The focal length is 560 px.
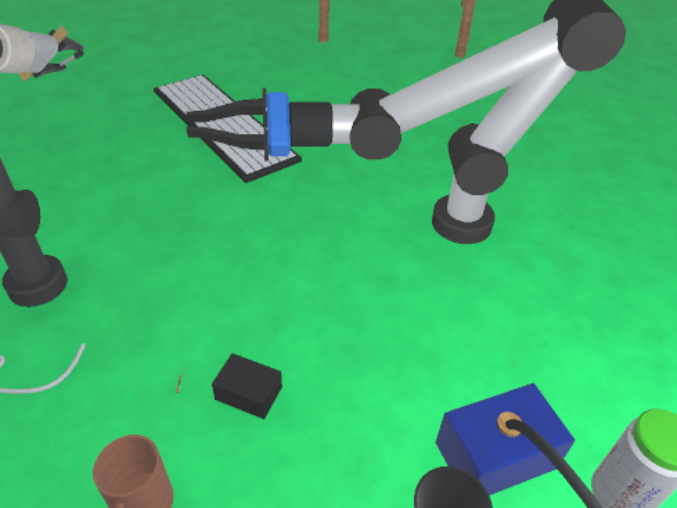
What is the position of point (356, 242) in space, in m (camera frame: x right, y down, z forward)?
(0.031, -0.020, 0.962)

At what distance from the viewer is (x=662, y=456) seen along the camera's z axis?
0.555m

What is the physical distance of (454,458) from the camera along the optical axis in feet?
2.155

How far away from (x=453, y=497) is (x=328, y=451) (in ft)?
0.512

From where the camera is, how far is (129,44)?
150.2 centimetres

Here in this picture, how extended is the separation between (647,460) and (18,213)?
791mm

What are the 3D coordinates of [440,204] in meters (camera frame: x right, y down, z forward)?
(0.181, -0.089, 0.990)

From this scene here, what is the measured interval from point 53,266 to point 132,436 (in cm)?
37.3

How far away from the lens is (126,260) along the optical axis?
35.97 inches

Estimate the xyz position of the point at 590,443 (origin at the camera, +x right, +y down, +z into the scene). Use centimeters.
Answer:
(31.4, 23.6, 71.2)

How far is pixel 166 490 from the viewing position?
616mm

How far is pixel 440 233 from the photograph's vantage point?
0.973 metres

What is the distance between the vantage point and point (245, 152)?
1117mm

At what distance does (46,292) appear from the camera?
0.829 m

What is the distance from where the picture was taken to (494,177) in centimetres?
87.7
